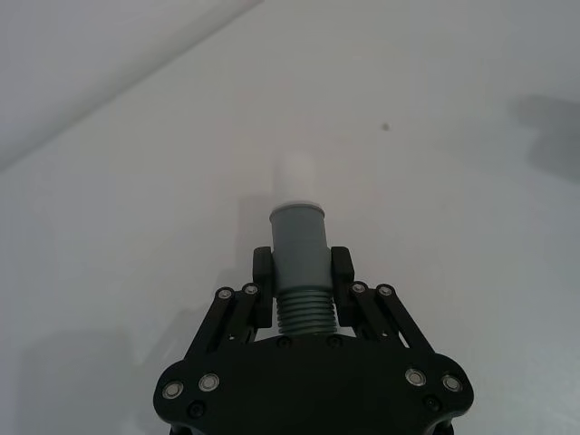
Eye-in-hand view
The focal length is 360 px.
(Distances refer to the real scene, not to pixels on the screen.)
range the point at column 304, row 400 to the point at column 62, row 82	24.2 cm
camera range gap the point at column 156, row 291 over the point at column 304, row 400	7.9 cm
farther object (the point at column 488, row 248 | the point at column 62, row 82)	the point at column 62, row 82
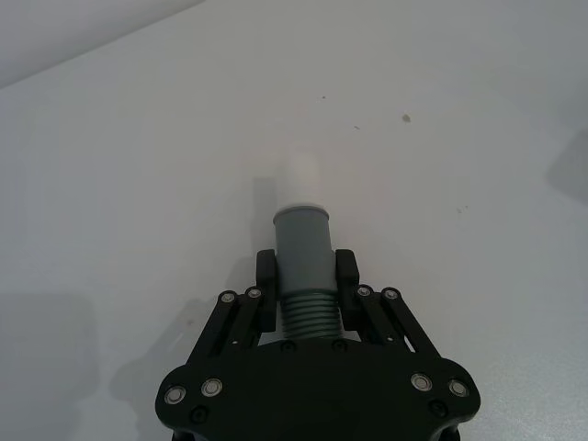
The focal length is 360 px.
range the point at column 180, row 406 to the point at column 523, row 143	23.3 cm
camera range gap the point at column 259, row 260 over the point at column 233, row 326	2.2 cm
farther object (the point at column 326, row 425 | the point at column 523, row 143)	the point at column 523, row 143
